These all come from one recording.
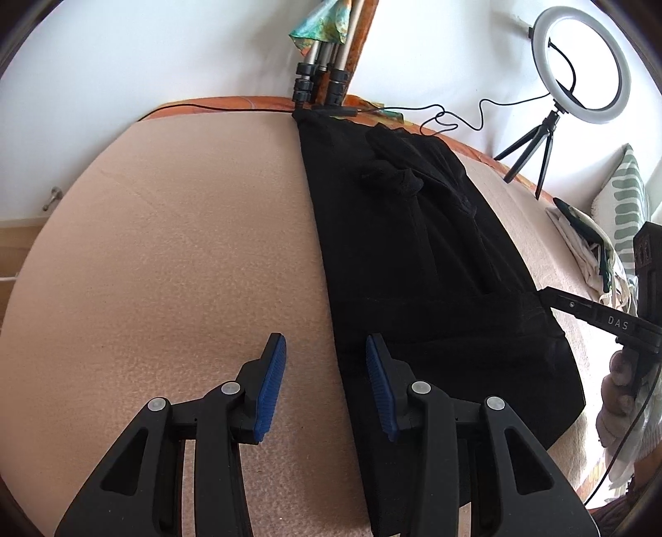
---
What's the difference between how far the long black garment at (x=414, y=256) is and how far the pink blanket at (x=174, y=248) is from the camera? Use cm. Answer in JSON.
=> {"answer_cm": 2.5}
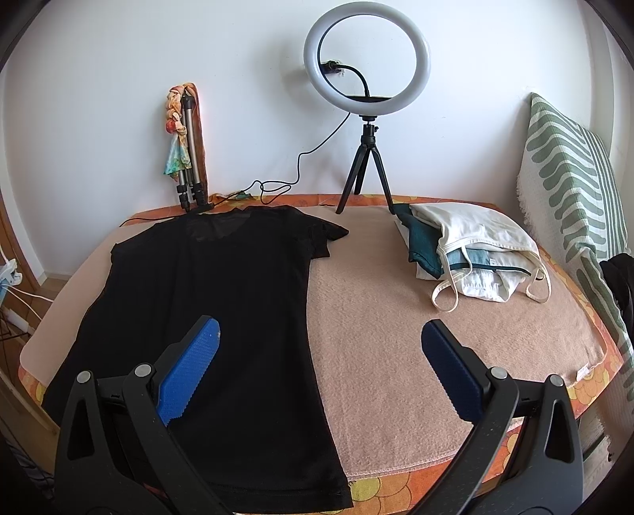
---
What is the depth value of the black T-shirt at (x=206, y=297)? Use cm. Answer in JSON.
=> {"answer_cm": 32.0}
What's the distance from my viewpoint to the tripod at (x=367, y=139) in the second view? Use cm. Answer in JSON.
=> {"answer_cm": 47.5}
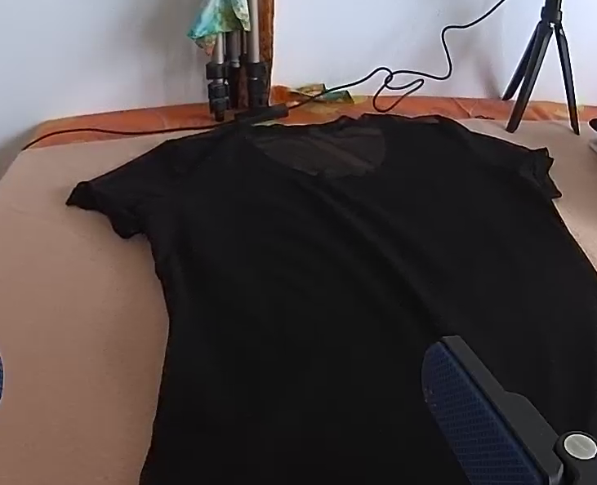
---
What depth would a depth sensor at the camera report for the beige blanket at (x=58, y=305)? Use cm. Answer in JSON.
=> {"answer_cm": 35.9}
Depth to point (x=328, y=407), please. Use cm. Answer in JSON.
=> {"answer_cm": 29.6}
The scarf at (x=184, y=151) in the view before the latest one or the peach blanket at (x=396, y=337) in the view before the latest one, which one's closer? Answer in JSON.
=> {"answer": "peach blanket"}
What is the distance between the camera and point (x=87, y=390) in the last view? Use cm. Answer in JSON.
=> {"answer_cm": 30.0}
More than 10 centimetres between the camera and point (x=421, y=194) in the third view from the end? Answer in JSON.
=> {"answer": true}
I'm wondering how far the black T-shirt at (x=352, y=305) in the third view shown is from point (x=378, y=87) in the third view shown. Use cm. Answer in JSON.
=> {"answer_cm": 44.1}
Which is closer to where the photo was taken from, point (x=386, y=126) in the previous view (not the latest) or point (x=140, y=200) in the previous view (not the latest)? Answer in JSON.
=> {"answer": "point (x=386, y=126) in the previous view (not the latest)"}
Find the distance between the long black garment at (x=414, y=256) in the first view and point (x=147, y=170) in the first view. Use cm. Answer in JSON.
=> {"answer_cm": 25.5}
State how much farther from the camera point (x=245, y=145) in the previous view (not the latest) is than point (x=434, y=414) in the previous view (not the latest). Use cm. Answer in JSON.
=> {"answer_cm": 37.2}
